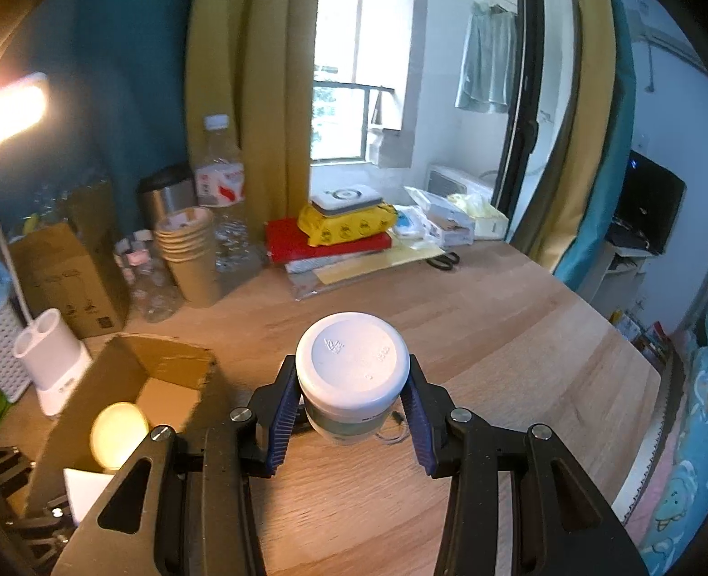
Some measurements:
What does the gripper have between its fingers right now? A white-lidded jar
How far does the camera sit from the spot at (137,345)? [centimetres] About 20.1 cm.
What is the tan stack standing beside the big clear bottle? Stacked paper cups
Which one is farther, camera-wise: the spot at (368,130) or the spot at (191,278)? The farther one is the spot at (368,130).
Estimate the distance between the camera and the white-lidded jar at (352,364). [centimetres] Depth: 9.9 cm.
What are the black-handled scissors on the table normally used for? They are used for cutting things like paper or packaging.
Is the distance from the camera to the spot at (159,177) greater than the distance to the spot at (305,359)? Yes
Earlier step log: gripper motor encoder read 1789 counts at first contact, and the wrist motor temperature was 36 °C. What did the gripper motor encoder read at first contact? The gripper motor encoder read 1789 counts at first contact.
